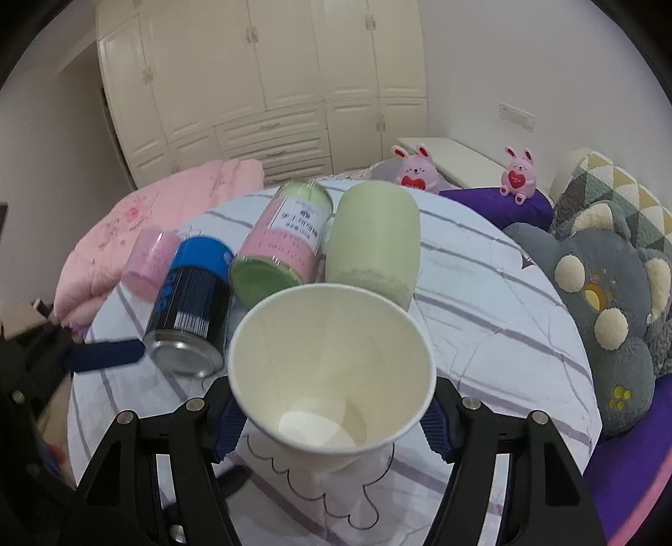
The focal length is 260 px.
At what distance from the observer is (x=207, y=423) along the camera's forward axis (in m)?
0.070

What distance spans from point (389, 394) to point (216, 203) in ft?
3.206

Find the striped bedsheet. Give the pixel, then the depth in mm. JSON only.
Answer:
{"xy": [482, 328], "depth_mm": 177}

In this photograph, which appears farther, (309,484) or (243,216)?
(243,216)

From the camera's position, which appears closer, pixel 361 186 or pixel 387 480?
pixel 387 480

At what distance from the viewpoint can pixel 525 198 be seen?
0.558 meters

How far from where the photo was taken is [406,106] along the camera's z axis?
1522 millimetres

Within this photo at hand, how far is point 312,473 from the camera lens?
0.405 feet

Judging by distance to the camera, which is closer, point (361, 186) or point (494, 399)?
point (494, 399)

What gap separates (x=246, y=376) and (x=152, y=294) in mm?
218

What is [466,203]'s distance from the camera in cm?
58.4

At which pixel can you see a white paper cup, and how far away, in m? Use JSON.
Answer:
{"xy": [331, 370], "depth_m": 0.129}

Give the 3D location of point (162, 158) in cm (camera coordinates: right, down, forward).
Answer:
(-128.7, -98.0, 148.0)

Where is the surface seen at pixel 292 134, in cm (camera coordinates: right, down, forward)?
(-28.1, -108.6, 159.5)

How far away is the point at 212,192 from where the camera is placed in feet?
3.094

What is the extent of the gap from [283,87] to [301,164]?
611 millimetres

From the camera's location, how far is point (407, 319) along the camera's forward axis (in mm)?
99

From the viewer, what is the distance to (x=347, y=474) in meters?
0.122

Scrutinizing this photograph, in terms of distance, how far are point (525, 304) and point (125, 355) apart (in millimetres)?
310
